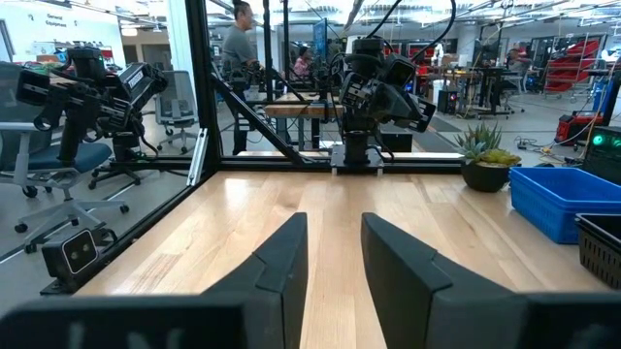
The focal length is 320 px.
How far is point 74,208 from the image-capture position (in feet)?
8.73

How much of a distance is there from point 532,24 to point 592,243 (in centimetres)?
581.5

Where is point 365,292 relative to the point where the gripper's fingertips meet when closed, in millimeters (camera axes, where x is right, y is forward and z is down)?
(53, 244, 114)

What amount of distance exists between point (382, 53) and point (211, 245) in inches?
18.32

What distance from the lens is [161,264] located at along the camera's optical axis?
0.42 m

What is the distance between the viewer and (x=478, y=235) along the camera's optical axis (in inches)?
18.57

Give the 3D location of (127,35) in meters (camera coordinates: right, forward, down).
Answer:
(-2.639, 4.533, -2.027)

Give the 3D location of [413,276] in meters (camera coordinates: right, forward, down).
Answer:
(0.022, 0.066, 0.022)

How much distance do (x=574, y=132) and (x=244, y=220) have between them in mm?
4722

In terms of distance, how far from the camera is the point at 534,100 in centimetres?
511.8

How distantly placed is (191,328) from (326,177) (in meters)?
0.71

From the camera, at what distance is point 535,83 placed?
4.93m

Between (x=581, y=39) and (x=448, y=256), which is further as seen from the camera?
(x=581, y=39)

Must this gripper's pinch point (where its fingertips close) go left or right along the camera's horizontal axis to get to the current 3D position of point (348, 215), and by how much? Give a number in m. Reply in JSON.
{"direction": "right", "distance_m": 0.058}

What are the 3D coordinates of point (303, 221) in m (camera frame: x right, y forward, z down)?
(-0.002, 0.096, 0.014)

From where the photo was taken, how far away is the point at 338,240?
46.4 cm

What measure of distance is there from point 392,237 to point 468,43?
5888mm

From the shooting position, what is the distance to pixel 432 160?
2.581ft

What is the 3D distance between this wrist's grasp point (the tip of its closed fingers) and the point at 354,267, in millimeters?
312

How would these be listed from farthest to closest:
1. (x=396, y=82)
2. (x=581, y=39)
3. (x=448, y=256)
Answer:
(x=581, y=39)
(x=396, y=82)
(x=448, y=256)

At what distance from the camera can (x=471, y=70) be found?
4848 mm

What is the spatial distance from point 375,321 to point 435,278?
0.28m

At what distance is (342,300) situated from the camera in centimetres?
34.1

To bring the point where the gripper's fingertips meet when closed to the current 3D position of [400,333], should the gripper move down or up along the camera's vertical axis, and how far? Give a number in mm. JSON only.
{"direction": "down", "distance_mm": 19}

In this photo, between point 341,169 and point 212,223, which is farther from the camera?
point 341,169

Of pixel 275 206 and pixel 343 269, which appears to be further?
pixel 275 206

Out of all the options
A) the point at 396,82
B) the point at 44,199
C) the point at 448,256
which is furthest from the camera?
the point at 44,199
